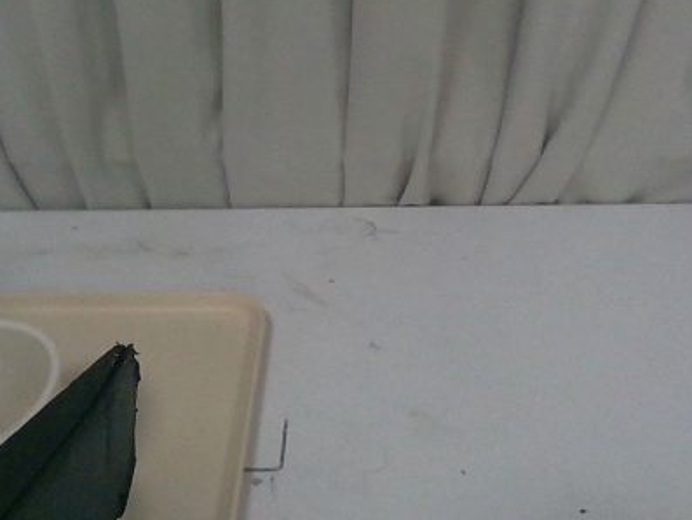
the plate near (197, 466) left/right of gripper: left
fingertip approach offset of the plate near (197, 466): 0.185 meters
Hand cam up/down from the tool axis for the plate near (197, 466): down
